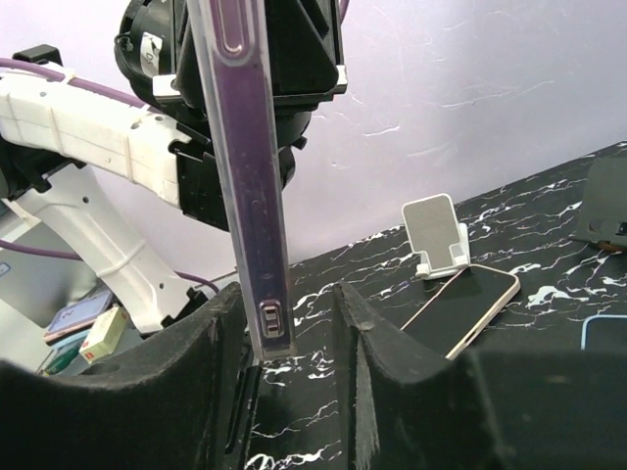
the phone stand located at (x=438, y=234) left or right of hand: right
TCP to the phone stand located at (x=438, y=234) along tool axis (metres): 0.27
